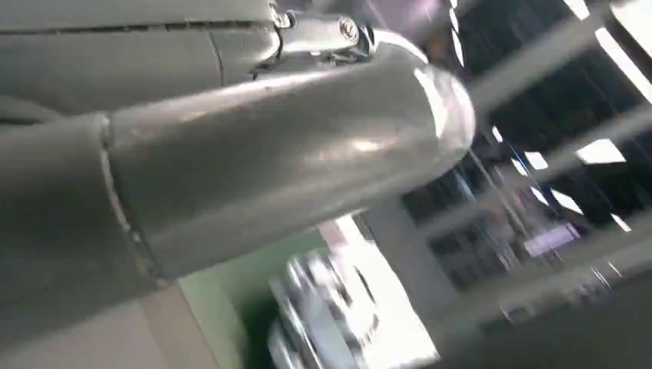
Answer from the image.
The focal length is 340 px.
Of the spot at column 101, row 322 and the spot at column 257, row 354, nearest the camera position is the spot at column 101, row 322.
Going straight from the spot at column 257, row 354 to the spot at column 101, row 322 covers twenty-one centimetres.
